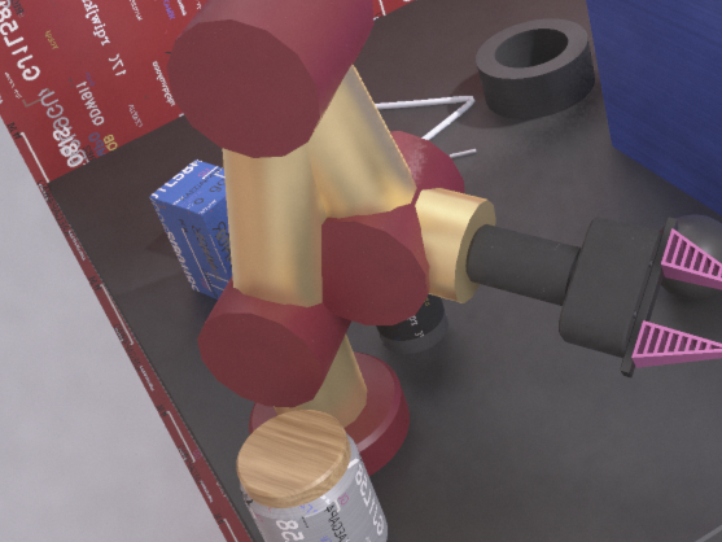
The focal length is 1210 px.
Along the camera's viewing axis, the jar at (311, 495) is 30.9 inches out.
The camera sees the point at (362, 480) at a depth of 32.1 inches.
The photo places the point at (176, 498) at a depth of 83.4 inches.
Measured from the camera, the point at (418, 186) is 32.1 inches away.
